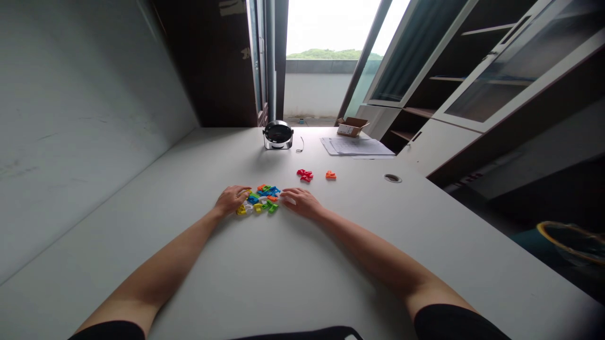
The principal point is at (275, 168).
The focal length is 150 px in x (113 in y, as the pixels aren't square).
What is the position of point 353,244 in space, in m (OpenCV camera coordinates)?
(0.175, 0.227, 0.332)

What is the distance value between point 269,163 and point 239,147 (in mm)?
251

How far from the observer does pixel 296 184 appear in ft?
1.875

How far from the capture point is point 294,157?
74.3 cm

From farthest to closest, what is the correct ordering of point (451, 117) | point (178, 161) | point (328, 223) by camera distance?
point (451, 117) > point (178, 161) > point (328, 223)

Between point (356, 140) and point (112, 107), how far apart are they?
1.138m

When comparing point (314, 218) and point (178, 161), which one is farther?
point (178, 161)

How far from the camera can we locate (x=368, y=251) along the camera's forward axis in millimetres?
311

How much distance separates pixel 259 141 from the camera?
0.878 meters

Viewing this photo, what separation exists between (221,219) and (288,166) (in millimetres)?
397

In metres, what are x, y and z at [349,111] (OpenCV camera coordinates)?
(1.064, -1.102, 2.128)

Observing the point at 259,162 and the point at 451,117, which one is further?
the point at 451,117

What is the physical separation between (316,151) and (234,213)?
0.570 meters

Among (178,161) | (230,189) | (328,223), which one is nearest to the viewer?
(328,223)

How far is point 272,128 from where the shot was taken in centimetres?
73.1

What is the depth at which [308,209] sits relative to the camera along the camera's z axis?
0.423 m

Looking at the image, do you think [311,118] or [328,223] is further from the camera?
[311,118]

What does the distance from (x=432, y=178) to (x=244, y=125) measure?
1.779 m

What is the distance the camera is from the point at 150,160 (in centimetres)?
65.8

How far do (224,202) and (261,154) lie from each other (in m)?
0.403

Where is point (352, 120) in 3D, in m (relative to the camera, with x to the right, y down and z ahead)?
(0.466, -0.396, 0.895)

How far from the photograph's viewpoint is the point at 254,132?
3.345 ft

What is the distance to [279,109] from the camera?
190.7cm
